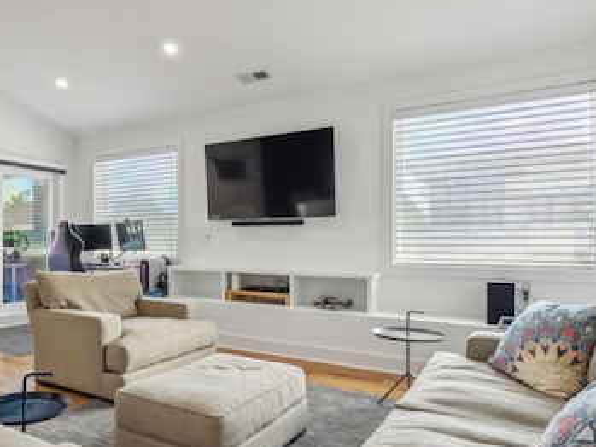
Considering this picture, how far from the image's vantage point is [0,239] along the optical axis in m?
5.02

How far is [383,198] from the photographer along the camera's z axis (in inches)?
167

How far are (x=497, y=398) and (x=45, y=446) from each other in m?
1.57

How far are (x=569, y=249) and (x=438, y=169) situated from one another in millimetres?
1047

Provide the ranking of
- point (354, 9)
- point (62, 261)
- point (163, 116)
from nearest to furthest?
1. point (354, 9)
2. point (62, 261)
3. point (163, 116)

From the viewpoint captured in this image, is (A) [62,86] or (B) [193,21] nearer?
(B) [193,21]

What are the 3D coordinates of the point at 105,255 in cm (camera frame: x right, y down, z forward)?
(-223, 36, 526)

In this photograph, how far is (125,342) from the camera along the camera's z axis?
8.91ft

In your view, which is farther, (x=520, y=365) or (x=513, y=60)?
(x=513, y=60)

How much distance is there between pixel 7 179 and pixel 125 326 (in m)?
3.28

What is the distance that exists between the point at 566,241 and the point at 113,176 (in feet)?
14.9

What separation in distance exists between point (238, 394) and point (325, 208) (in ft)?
8.52

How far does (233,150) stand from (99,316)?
2.43 metres

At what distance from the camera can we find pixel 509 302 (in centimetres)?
372

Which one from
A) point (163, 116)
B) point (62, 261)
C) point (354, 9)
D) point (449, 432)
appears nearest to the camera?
point (449, 432)

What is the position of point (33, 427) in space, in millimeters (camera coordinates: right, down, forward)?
(-1391, 1078, 2288)

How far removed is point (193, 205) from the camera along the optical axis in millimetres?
5109

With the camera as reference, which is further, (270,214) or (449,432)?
(270,214)

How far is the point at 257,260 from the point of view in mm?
4765

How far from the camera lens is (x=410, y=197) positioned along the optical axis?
4221 millimetres

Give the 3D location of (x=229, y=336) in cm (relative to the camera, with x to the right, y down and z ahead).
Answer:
(-66, 107, 447)

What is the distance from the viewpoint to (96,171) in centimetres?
579

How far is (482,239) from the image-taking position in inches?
158
